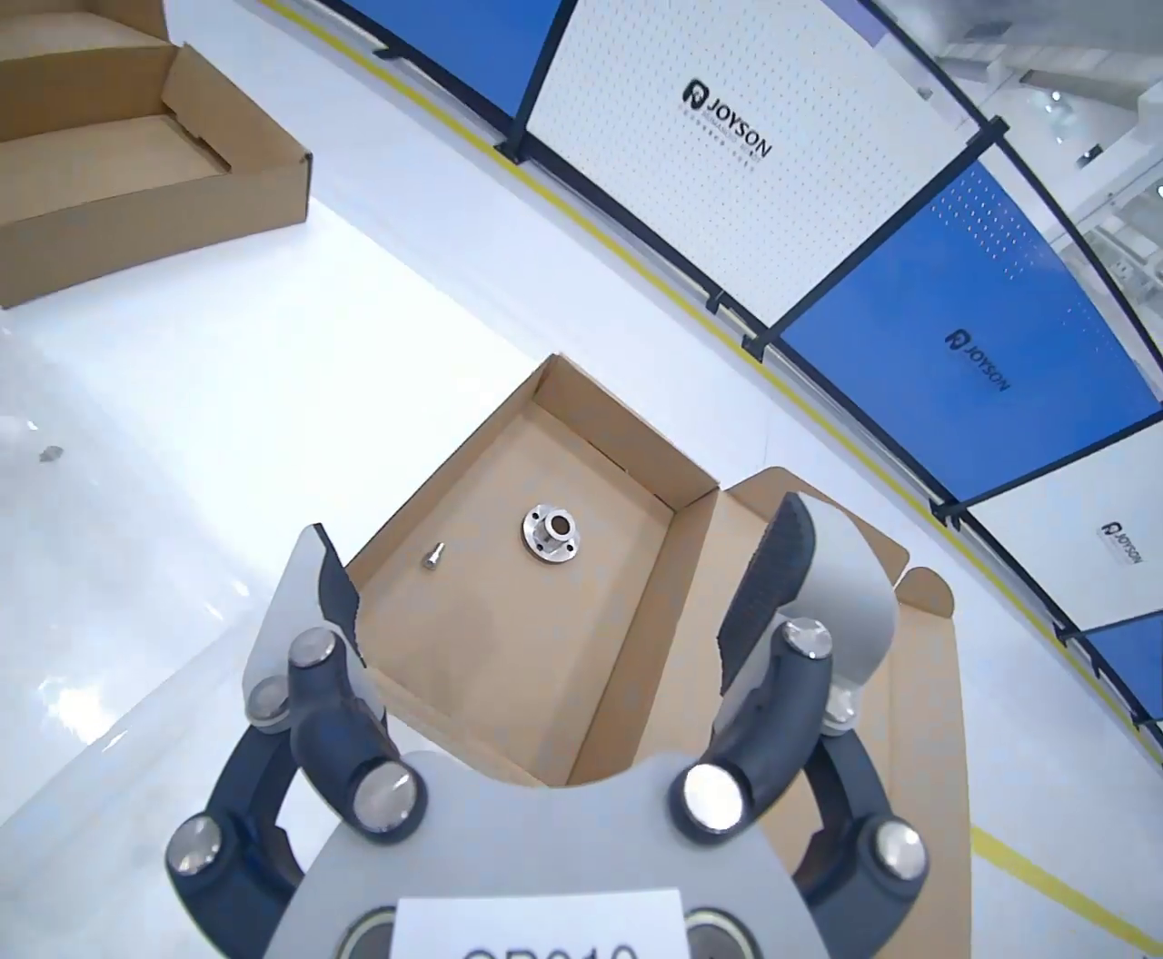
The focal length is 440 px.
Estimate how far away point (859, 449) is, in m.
1.874
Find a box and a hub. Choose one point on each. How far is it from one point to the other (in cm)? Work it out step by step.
Box: at (589, 654), depth ~ 34.5 cm
Hub: at (547, 528), depth ~ 36.4 cm
Offset in the image plane ~ 10.2 cm
Depth offset = 36.4 - 34.5 = 1.9 cm
Straight-line distance = sqrt(offset in the image plane**2 + depth offset**2) = sqrt(10.2**2 + 1.9**2) = 10.4 cm
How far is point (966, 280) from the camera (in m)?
1.368
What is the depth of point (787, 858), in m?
0.260
